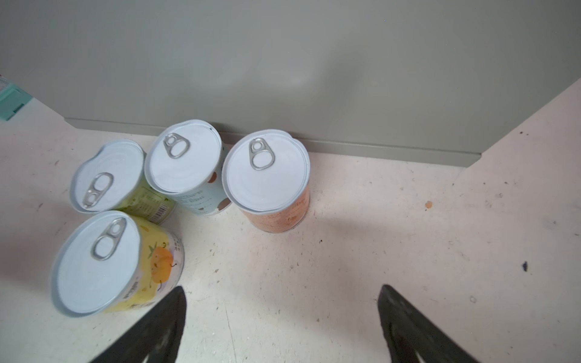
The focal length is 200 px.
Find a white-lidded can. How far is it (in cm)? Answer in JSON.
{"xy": [267, 164], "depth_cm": 17.4}
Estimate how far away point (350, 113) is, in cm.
18.1
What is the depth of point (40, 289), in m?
0.225
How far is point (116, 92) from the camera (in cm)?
22.5
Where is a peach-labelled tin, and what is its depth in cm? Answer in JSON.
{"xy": [118, 267], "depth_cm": 15.6}
